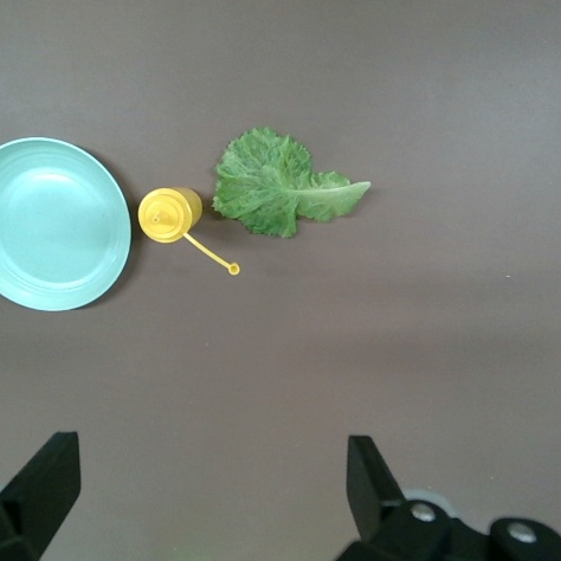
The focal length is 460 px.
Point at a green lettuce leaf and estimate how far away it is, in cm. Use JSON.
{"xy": [270, 185], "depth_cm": 51.8}
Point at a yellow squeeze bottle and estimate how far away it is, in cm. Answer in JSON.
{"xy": [169, 211], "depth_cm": 39.4}
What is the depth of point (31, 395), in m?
0.596
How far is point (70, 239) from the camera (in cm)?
54.5
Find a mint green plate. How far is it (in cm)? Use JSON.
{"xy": [44, 214], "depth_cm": 53.9}
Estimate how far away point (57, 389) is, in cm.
59.4
